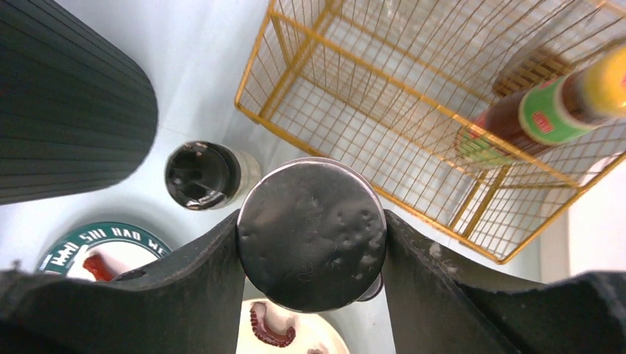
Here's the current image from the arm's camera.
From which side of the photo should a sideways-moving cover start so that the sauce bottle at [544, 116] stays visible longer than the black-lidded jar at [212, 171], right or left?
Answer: left
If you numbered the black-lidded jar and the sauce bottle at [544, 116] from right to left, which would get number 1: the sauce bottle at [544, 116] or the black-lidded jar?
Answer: the sauce bottle
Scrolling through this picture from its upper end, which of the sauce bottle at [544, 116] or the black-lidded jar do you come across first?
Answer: the sauce bottle
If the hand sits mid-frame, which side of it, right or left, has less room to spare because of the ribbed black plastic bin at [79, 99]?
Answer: left
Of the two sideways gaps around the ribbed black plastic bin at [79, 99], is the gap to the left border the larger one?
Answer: no
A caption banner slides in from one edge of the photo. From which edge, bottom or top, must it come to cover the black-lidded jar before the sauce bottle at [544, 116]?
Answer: bottom
